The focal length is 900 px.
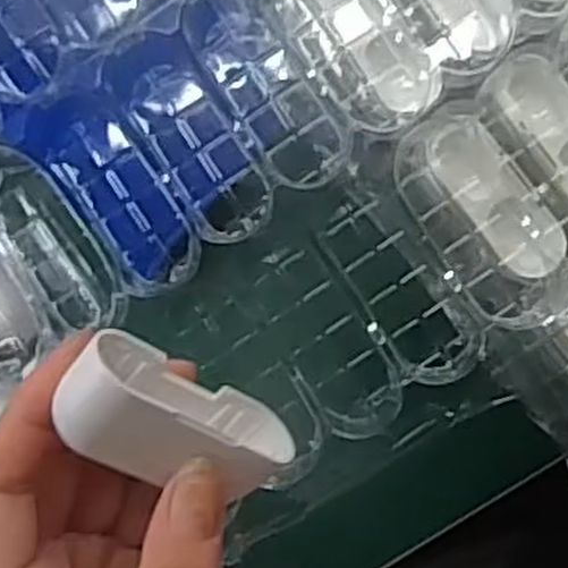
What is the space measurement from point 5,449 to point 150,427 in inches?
1.54

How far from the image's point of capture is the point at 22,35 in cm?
33.0

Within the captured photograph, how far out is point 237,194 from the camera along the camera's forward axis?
319 millimetres

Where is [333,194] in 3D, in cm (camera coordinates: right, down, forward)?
(1.8, -3.0, 31.5)

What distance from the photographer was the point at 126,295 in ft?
1.05

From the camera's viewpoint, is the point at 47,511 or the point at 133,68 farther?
the point at 133,68

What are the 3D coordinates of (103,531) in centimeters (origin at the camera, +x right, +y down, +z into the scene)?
(-5.4, 7.4, 26.5)

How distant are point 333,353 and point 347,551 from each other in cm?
14.3

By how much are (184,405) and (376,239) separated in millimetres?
103

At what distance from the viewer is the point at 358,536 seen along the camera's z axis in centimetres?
41.3

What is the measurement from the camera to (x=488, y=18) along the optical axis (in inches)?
12.76

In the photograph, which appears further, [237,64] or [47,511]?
[237,64]

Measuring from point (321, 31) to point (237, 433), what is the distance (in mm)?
153

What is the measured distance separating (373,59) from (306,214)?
0.202 feet

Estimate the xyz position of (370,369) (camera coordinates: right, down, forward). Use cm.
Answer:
(3.0, 3.0, 30.8)

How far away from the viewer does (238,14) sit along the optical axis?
32.4 centimetres

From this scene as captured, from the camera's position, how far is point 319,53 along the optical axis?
326mm

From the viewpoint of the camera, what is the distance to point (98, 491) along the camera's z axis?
265 millimetres

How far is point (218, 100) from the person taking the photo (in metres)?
0.32

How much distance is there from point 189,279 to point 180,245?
0.01 metres
